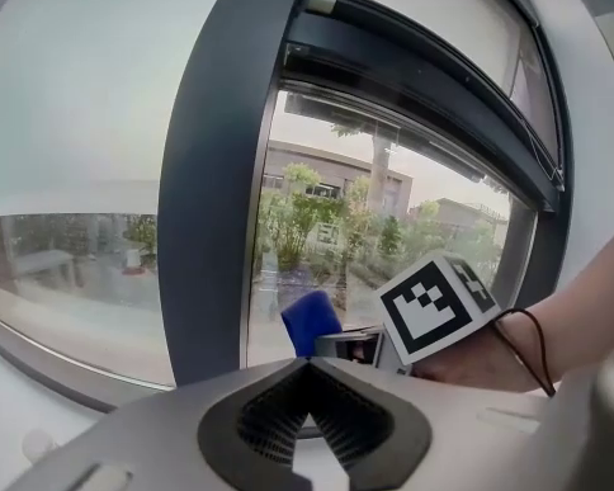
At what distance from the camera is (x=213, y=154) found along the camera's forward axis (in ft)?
0.476

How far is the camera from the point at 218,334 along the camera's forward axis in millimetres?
172

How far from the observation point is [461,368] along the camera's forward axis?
107mm

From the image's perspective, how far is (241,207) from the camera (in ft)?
0.525

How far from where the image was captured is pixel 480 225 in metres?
0.440

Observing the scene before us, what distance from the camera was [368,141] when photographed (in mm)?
329

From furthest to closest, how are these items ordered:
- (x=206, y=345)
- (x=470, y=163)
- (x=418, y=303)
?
(x=470, y=163), (x=206, y=345), (x=418, y=303)

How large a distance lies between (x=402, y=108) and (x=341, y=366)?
1.160 ft

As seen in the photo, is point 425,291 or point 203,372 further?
point 203,372

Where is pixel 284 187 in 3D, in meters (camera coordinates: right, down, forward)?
(-0.038, -0.100, 0.324)

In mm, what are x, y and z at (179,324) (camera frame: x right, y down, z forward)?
(-129, 76, 162)

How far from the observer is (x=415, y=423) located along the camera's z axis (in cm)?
4.0

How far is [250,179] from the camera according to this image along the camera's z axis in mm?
158

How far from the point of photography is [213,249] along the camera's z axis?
0.160 metres

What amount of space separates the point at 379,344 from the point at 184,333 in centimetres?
18.8

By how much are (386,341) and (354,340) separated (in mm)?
40

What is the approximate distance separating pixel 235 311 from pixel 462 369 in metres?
0.207

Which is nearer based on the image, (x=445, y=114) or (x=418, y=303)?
(x=418, y=303)

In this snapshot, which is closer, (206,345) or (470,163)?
(206,345)

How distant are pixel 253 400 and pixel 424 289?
12.6cm

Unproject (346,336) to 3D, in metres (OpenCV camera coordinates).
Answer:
(0.040, 0.090, 0.174)

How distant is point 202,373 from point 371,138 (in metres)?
0.446

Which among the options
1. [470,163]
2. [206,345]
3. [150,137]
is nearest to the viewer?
[206,345]
